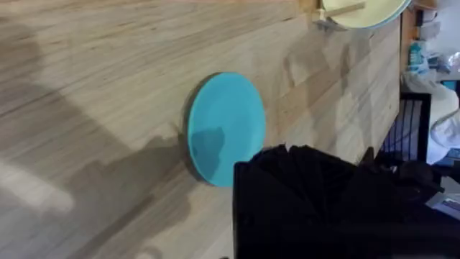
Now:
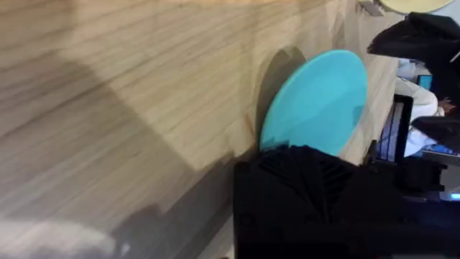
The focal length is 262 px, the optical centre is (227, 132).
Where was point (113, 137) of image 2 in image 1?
[40, 136]
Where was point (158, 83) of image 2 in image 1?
[76, 100]
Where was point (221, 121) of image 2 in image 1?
[142, 126]
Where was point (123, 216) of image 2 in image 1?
[51, 191]
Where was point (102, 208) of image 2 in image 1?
[33, 183]
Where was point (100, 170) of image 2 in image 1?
[30, 157]
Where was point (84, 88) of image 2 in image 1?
[15, 105]
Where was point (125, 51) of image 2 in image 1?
[46, 81]
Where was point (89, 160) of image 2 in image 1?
[21, 150]
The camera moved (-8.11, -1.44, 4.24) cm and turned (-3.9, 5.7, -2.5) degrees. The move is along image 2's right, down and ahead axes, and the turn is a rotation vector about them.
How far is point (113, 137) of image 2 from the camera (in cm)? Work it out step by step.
Match in image 1: (40, 136)
Lens distortion: small
With the camera's turn undone = (40, 136) rotated by (3.9, -5.7, 2.5) degrees = (-3, 108)
Shift in x = -3 - 113 = -116 px
Pixels from centre = -3 - 227 = -230 px
Depth = (focal length * move right - pixels from centre * move ahead) / shift = (262 * (-8.11) - (-230) * 4.24) / (-116) = (-2124.82 - (-975.2)) / (-116) = -1149.62 / (-116) = 9.9 cm
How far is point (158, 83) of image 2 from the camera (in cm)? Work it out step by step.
Match in image 1: (76, 100)
Lens distortion: small
With the camera's turn undone = (76, 100) rotated by (3.9, -5.7, 2.5) degrees = (39, 71)
Shift in x = 39 - 158 = -119 px
Pixels from centre = 39 - 227 = -188 px
Depth = (focal length * move right - pixels from centre * move ahead) / shift = (262 * (-8.11) - (-188) * 4.24) / (-119) = (-2124.82 - (-797.12)) / (-119) = -1327.7 / (-119) = 11.2 cm
